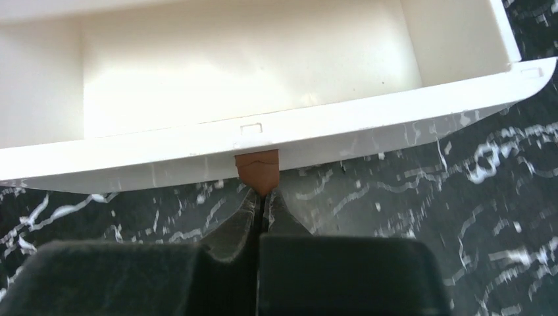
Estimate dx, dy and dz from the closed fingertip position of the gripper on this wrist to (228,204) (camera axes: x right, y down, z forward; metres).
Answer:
(-0.039, 0.022, 0.112)

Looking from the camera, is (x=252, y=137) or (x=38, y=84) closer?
(x=252, y=137)

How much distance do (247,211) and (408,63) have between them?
8.46 inches

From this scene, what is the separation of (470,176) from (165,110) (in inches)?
11.24

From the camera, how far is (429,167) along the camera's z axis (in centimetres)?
26.6

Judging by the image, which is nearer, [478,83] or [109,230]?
[478,83]

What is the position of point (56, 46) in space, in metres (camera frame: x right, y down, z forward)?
(-0.185, -0.095, 0.235)

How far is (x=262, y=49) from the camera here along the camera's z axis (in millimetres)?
255

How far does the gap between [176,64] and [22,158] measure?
0.152 meters

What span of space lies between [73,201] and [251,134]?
22.8cm

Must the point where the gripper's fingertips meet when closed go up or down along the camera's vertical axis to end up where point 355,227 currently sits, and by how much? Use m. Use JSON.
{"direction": "down", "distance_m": 0.042}

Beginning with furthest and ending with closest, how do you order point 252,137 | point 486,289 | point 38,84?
point 486,289, point 38,84, point 252,137

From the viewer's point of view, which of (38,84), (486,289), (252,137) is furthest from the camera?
(486,289)

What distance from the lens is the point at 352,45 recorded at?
0.253m

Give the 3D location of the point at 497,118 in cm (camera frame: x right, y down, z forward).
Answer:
(21.2, -4.1, 27.4)

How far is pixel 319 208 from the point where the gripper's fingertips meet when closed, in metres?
0.122

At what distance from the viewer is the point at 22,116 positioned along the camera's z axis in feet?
0.658

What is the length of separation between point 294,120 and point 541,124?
28.3 centimetres

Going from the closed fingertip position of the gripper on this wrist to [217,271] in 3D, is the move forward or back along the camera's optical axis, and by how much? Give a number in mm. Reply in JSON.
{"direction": "back", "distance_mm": 104}

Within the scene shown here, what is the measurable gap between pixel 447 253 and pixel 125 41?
13.73 inches

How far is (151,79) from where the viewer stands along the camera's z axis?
255 mm

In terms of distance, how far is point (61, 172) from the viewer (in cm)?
13.3

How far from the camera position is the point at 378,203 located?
0.260m

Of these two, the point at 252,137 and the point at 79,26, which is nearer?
the point at 252,137

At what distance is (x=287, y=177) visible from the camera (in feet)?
0.871

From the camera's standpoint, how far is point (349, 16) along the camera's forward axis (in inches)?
10.09

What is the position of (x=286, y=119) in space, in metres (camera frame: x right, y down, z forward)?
(0.003, -0.019, 0.134)
